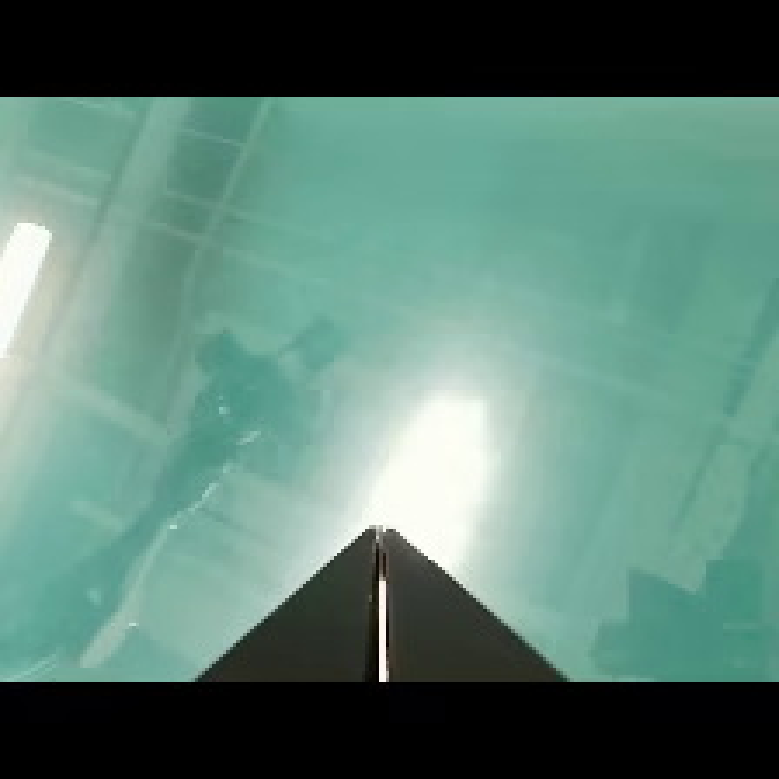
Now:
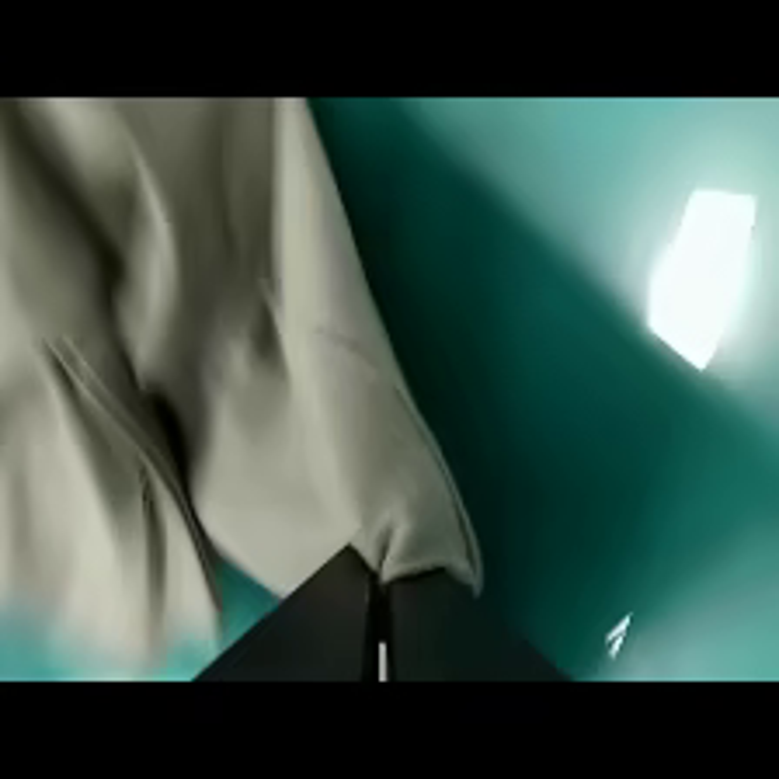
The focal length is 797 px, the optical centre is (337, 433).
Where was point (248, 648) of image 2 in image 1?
on the gripper
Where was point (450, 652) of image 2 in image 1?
on the gripper
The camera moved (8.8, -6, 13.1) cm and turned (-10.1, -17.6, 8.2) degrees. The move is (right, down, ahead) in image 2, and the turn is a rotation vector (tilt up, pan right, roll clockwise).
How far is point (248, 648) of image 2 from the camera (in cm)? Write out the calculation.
In image 1: it moves with the camera, so can't triangulate
Estimated depth ≈ 11.3 cm
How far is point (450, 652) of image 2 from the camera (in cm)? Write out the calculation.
In image 1: it moves with the camera, so can't triangulate
Estimated depth ≈ 11.0 cm
